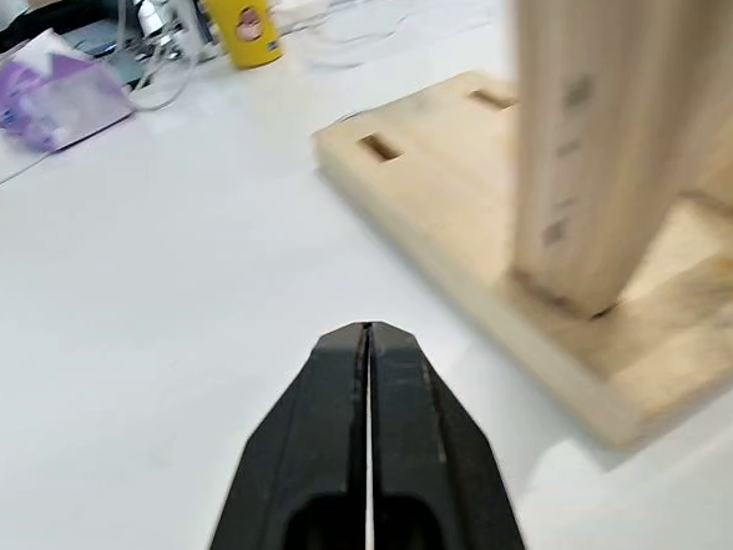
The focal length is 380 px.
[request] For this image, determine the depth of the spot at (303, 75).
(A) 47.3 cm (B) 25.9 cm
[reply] A
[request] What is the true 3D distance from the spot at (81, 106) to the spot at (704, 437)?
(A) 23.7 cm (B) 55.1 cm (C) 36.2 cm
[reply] B
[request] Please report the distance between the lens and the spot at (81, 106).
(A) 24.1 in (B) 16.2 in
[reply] B
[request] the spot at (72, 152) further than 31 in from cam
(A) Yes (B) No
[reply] B
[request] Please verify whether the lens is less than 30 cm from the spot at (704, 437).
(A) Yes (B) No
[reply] A
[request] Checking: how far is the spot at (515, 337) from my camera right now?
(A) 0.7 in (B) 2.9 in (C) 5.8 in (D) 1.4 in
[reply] C
